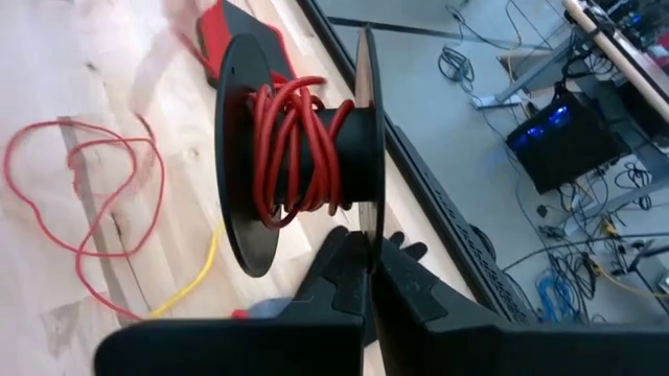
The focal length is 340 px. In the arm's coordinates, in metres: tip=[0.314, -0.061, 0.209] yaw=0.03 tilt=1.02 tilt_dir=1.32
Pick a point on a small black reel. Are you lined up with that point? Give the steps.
Small black reel: at (359, 142)
Where the gripper would land if lowered vertically: (237, 351)
Offset right in the picture ≈ -0.015 m, after correcting for the viewing angle (in raw pixels, the point is right of the landing spot)
Offset up in the picture ≈ 0.020 m
Picture right, in the arm's axes = (cos(yaw), sin(yaw)) = (cos(0.03), sin(0.03)) = (1.000, 0.030)
Picture up, in the arm's axes = (-sin(yaw), cos(yaw)) = (-0.030, 1.000)
Move = offset right × picture right + offset up × picture up = -0.015 × (1.000, 0.030) + 0.020 × (-0.030, 1.000) = (-0.016, 0.020) m
Goal = tip + move = (0.314, -0.061) + (-0.016, 0.020) = (0.298, -0.041) m
Length of the move = √((-0.016)² + 0.020²) = 0.026 m
Lined up (within 0.02 m)? 0.026 ≥ 0.02, so no
